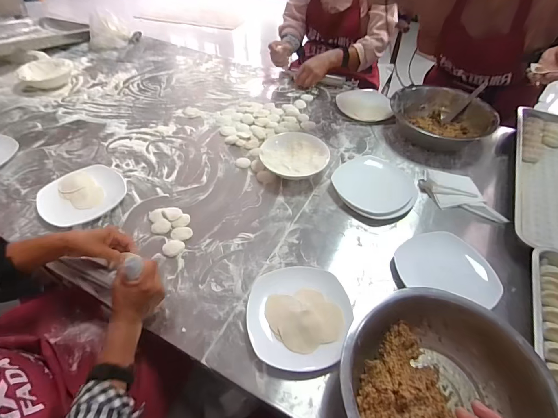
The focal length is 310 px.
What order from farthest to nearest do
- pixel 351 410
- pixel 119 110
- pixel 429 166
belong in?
pixel 119 110
pixel 429 166
pixel 351 410

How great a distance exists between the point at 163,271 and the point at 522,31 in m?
1.096

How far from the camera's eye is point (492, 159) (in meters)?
0.865

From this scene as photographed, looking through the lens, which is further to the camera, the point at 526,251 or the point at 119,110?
the point at 119,110

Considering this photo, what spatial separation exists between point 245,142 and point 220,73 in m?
0.457

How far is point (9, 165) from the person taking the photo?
82.2 cm

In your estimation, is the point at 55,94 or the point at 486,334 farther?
the point at 55,94

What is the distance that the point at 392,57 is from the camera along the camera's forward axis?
1.434 metres

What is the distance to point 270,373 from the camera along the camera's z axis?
0.502 metres

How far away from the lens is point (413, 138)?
2.973 feet

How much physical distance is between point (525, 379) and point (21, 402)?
0.692 metres

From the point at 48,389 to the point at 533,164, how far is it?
114.7 centimetres

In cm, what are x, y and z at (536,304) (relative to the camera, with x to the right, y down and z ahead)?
(43.3, 16.1, 51.9)

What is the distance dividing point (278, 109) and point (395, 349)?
76.5 centimetres

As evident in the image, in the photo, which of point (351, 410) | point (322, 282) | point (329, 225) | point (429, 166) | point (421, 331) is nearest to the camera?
point (351, 410)

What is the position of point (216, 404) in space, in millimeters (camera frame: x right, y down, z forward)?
(-174, 544, 874)

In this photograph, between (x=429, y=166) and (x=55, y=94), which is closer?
(x=429, y=166)

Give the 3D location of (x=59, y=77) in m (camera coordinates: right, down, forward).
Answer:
(-0.755, -0.453, 1.090)

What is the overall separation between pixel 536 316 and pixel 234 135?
795mm

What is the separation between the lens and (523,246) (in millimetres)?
629

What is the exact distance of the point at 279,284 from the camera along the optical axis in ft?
1.948

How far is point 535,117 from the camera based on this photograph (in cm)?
96.6

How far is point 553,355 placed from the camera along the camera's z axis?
1.653 ft
